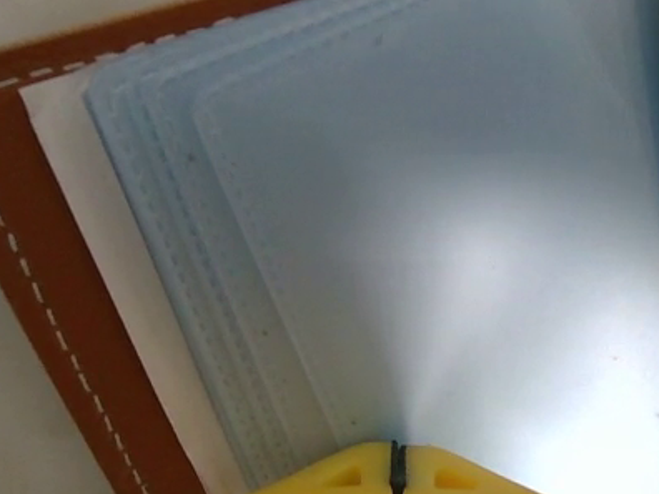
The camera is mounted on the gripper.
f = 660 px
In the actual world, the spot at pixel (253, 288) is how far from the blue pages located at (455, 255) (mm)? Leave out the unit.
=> 27
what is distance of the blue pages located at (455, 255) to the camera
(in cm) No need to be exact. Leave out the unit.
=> 9
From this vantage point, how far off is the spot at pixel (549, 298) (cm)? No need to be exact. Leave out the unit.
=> 9
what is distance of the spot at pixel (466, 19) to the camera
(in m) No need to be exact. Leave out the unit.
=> 0.08
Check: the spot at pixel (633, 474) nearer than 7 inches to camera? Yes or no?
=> yes
